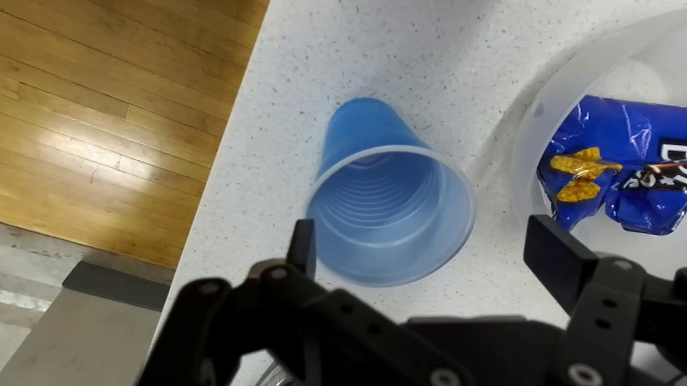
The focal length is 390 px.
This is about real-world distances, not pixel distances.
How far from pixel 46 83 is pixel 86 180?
32.9 cm

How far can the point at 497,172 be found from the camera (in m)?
0.33

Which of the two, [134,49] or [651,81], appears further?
[134,49]

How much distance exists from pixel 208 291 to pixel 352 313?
41mm

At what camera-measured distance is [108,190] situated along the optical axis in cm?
134.3

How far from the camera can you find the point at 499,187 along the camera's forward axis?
34.1 centimetres

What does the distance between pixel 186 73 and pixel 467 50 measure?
1.05 meters

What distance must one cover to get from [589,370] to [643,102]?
0.943 feet

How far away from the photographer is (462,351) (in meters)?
0.09

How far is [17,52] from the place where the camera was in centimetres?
108.7

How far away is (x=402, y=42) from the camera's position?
0.28 m

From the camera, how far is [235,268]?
14.61 inches

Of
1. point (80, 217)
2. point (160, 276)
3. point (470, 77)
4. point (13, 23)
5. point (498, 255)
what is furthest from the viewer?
point (160, 276)

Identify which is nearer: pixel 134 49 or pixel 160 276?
pixel 134 49

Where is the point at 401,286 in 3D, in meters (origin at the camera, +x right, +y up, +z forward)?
(0.056, -0.094, 0.396)

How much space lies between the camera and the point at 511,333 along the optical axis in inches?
3.63

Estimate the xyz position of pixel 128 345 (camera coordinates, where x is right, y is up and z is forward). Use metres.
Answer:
(-0.718, -0.504, 1.300)

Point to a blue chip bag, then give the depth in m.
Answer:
[638, 128], 0.270 m
